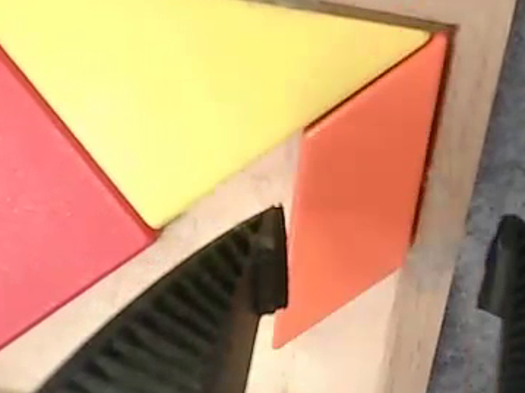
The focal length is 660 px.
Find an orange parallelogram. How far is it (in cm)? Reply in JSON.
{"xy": [361, 184], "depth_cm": 13.7}
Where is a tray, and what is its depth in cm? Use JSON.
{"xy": [473, 140], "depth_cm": 13.6}
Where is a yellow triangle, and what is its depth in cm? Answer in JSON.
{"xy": [186, 76], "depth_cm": 13.2}
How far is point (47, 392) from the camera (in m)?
0.08
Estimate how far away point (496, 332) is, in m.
0.15
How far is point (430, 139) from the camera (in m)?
0.14
